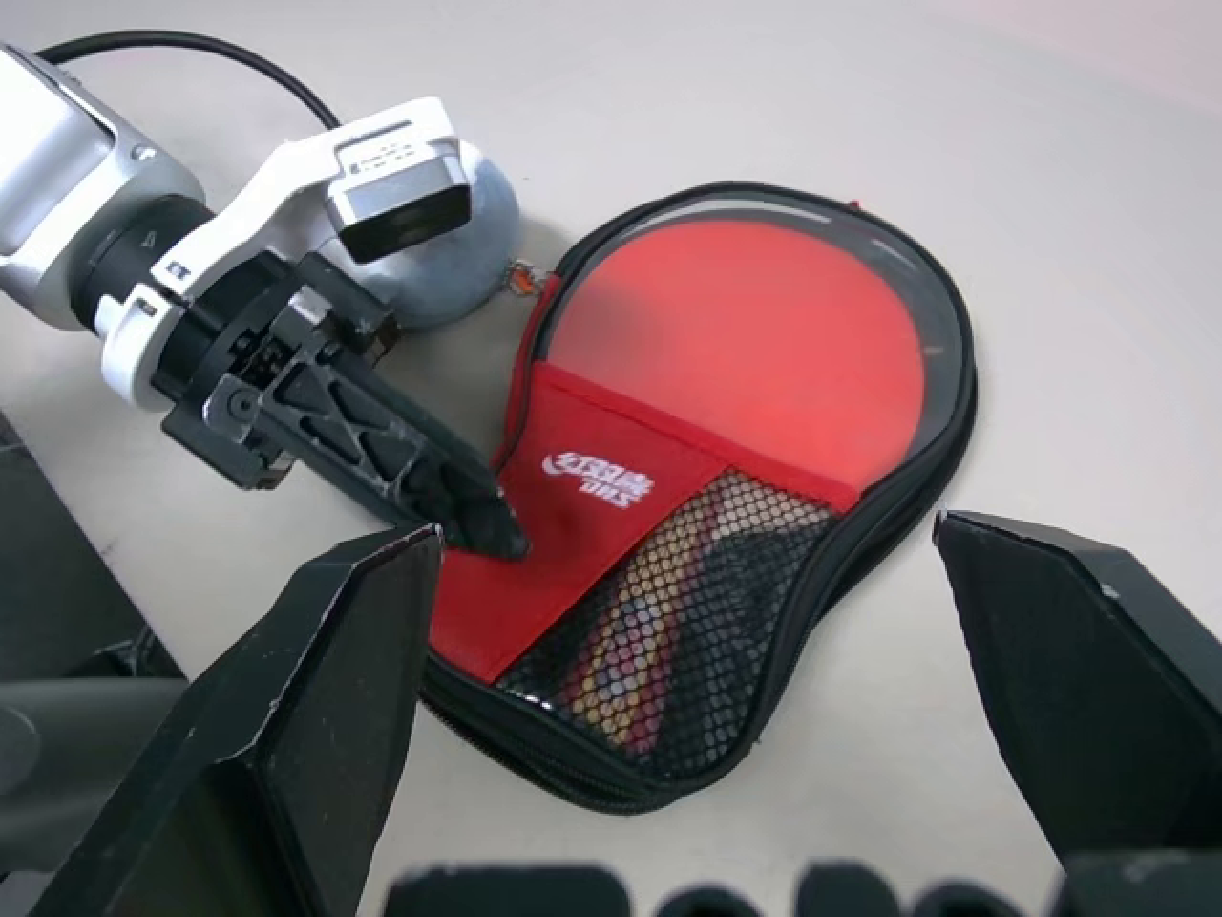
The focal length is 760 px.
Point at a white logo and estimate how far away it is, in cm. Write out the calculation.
Location: (617, 486)
Edges: (545, 460), (644, 495)
Span in the image = √((644 - 545)² + (495 - 460)²) = 105 px
True span ≈ 3.7 cm
Distance from the camera = focal length × true span / span in the image = 760 × 3.7 / 105 = 26.8 cm
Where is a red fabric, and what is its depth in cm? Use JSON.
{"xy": [583, 520], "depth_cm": 25.0}
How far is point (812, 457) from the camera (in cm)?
27.6
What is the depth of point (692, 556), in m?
0.25
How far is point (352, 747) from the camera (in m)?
0.07
